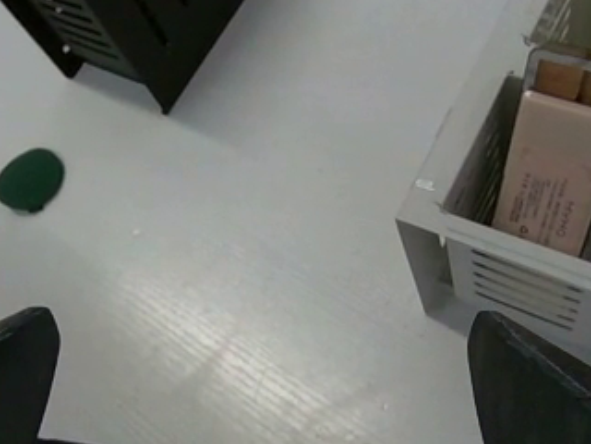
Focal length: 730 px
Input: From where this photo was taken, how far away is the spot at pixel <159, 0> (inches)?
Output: Approx. 19.0 in.
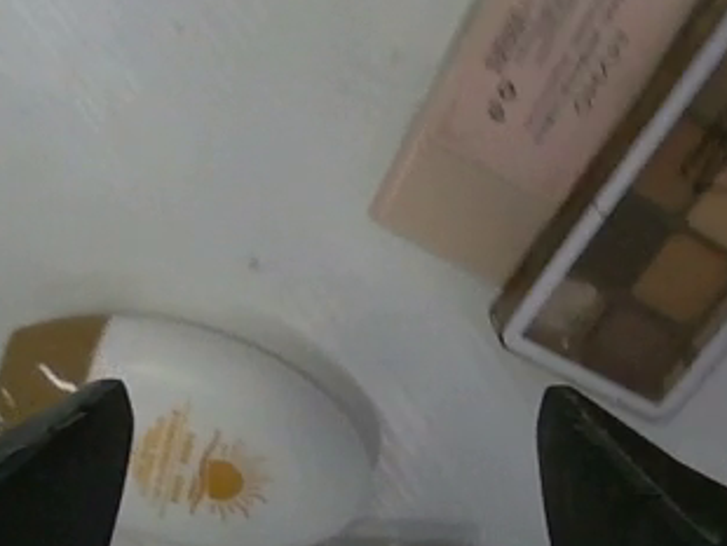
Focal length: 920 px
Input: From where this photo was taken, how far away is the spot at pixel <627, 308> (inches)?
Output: Approx. 8.2 in.
